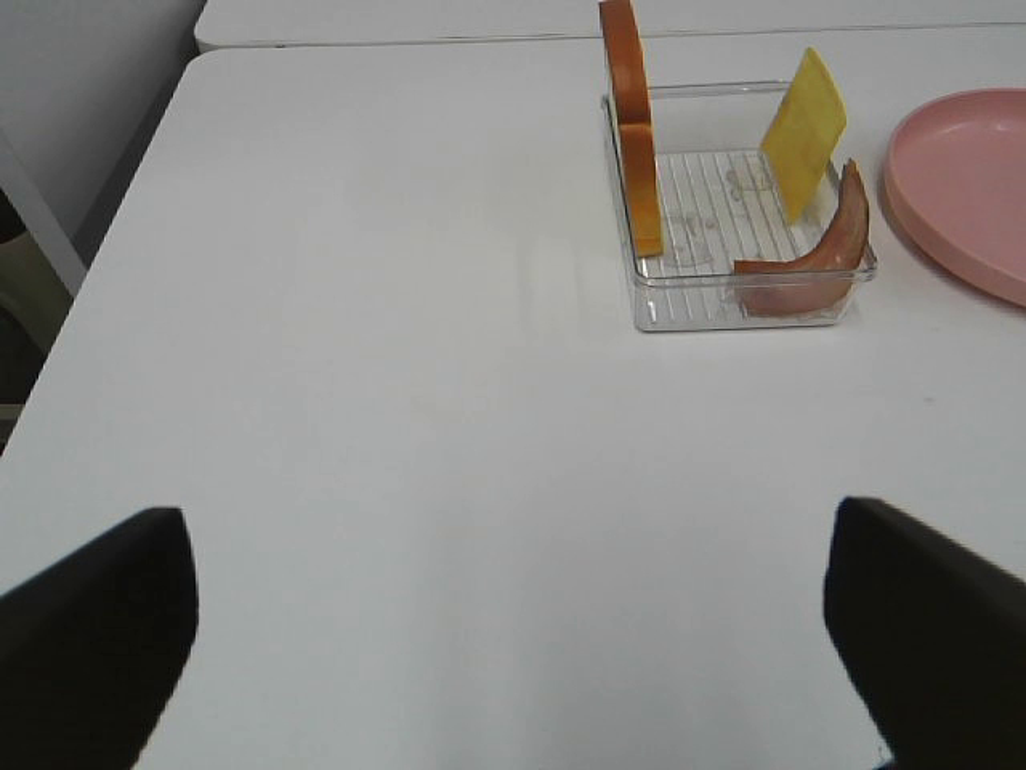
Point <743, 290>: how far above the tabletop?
Around 0.029 meters

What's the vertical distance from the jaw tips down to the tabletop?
Around 0.243 meters

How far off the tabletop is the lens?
Around 0.356 meters

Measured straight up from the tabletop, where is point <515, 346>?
Around 0.000 meters

